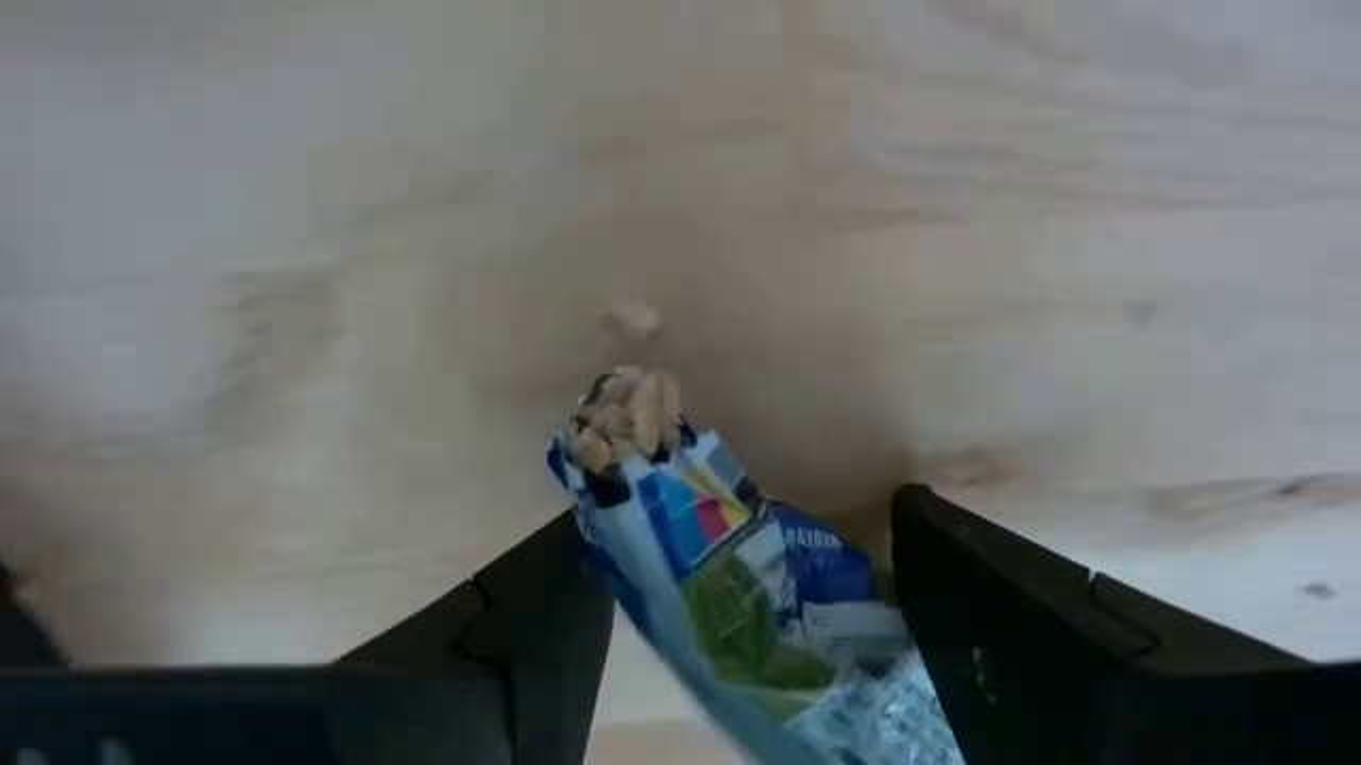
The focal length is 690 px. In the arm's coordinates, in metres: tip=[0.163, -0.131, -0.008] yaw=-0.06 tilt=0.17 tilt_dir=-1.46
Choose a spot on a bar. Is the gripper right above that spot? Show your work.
Bar: at (724, 579)
Going straight down, the gripper lands at: (749, 510)
Error right in the picture ~ -0.007 m
Error up in the picture ~ 0.009 m (as if seen from straight overhead; perspective puts the point's pixel below the landing spot)
Picture right, in the arm's axes = (cos(yaw), sin(yaw)) = (cos(-0.06), sin(-0.06)) = (0.998, -0.060)
Picture up, in the arm's axes = (-sin(yaw), cos(yaw)) = (0.060, 0.998)
Move = error right * picture right + error up * picture up = -0.007 * (0.998, -0.060) + 0.009 * (0.060, 0.998) = (-0.006, 0.009) m
Target = tip + move = (0.163, -0.131) + (-0.006, 0.009) = (0.157, -0.122) m
Length of the move = sqrt((-0.006)**2 + 0.009**2) = 0.011 m
Lined up (within 0.02 m)? 0.011 < 0.02, so yes
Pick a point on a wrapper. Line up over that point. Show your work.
Wrapper: at (639, 511)
Going straight down, the gripper lands at: (749, 510)
Error right in the picture ~ -0.016 m
Error up in the picture ~ 0.018 m
Picture right, in the arm's axes = (cos(yaw), sin(yaw)) = (cos(-0.06), sin(-0.06)) = (0.998, -0.060)
Picture up, in the arm's axes = (-sin(yaw), cos(yaw)) = (0.060, 0.998)
Move = error right * picture right + error up * picture up = -0.016 * (0.998, -0.060) + 0.018 * (0.060, 0.998) = (-0.015, 0.019) m
Target = tip + move = (0.163, -0.131) + (-0.015, 0.019) = (0.148, -0.112) m
Length of the move = sqrt((-0.015)**2 + 0.019**2) = 0.024 m
Lined up already (within 0.02 m)? 0.024 >= 0.02, so no
